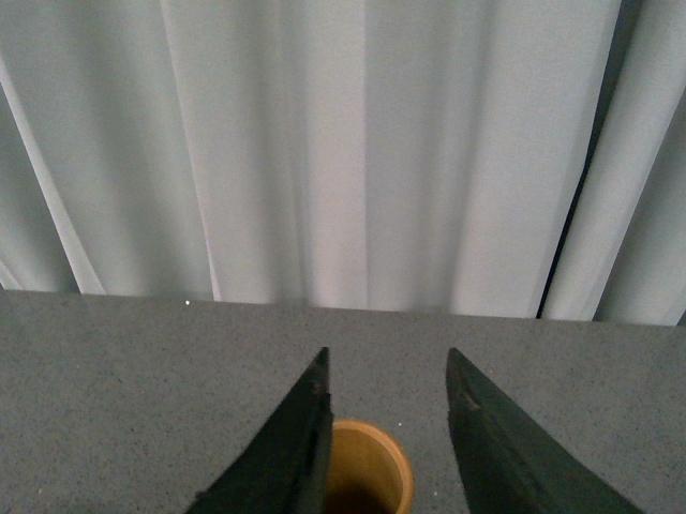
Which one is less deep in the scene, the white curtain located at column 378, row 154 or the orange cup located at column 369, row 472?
orange cup
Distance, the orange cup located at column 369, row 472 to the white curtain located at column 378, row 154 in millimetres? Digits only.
309
